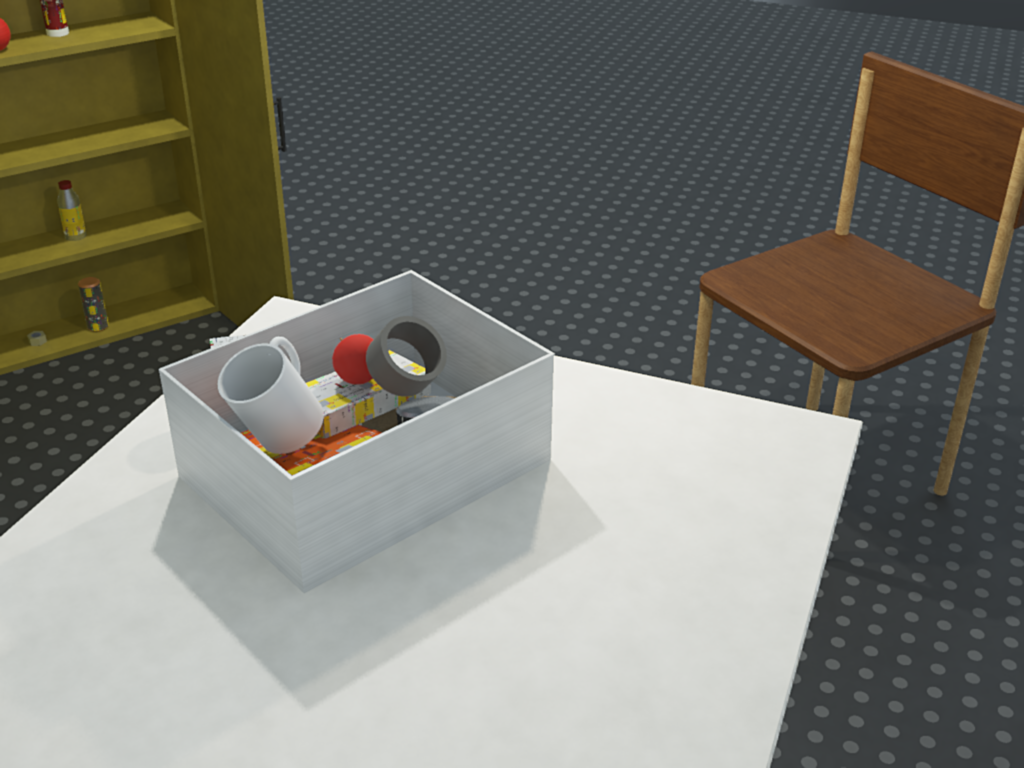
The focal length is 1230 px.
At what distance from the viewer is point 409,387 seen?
61.60 inches

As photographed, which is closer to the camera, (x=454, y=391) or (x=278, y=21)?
(x=454, y=391)

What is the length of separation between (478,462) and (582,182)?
2.539 meters

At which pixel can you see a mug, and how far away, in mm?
[278, 408], 1460 mm

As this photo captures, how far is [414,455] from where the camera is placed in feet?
4.869

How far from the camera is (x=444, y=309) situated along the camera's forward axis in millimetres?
1735

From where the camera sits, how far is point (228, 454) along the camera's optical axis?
1475 mm

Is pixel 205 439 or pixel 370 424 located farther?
pixel 370 424

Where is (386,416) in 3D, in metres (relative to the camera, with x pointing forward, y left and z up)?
(1.694, 0.173, -0.045)

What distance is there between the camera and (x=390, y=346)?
1801mm

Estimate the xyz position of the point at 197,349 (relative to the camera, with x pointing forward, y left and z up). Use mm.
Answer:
(3114, 796, 87)

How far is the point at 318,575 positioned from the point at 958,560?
59.55 inches

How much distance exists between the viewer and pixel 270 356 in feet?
4.940

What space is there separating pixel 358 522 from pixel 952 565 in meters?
1.460

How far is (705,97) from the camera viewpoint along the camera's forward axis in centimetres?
463.7

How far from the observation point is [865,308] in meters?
2.384

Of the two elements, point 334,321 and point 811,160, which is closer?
point 334,321

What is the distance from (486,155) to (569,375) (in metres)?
2.437
